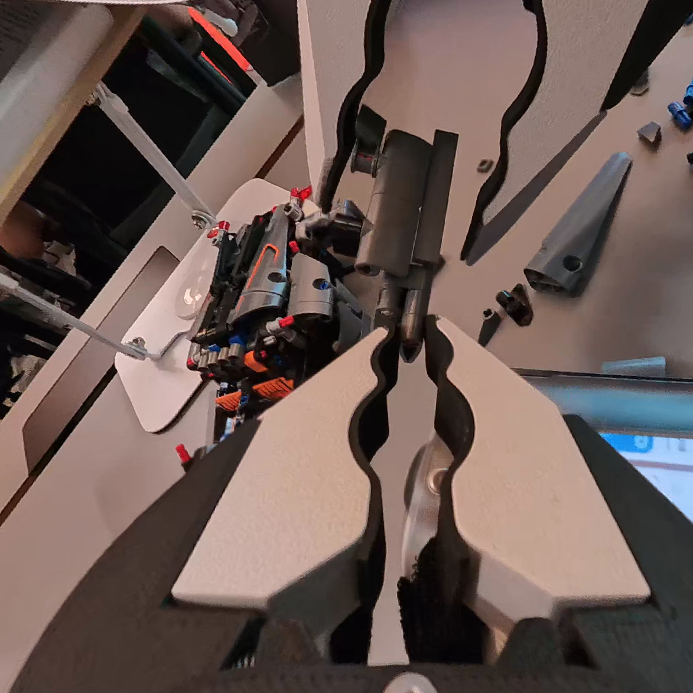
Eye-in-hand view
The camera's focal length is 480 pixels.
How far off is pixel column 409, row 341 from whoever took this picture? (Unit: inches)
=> Roughly 5.4in.
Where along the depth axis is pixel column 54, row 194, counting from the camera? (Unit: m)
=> Maybe 1.098m.
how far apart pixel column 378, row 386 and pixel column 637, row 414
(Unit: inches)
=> Around 4.5in.
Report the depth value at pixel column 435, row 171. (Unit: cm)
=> 14.8cm, roughly.
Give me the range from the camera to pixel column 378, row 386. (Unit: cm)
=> Close to 10.4cm.
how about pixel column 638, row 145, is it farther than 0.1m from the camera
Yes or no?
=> yes
